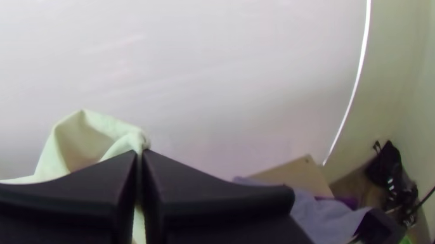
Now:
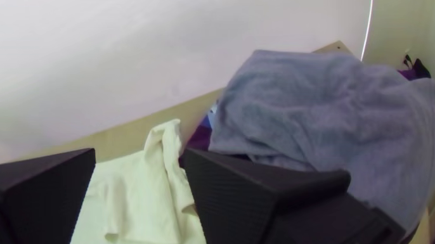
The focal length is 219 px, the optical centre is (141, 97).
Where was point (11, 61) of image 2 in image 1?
[15, 124]
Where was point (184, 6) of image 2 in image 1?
[184, 117]
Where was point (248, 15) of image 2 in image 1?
[235, 128]
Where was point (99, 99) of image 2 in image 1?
hidden
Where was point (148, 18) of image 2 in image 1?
[152, 121]
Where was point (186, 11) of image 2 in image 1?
[185, 121]
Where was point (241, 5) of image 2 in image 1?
[232, 120]
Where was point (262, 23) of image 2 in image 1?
[246, 134]
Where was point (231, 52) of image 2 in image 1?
[214, 154]
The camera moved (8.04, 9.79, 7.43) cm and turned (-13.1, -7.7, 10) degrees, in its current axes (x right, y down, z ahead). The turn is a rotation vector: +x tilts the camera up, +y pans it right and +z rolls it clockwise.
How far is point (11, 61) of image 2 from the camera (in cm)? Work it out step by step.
In image 1: (15, 124)
Lens distortion: too large to triangulate
Estimated depth ≈ 51.1 cm
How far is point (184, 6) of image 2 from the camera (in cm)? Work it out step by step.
In image 1: (184, 117)
Lens distortion: too large to triangulate
Estimated depth ≈ 42.3 cm
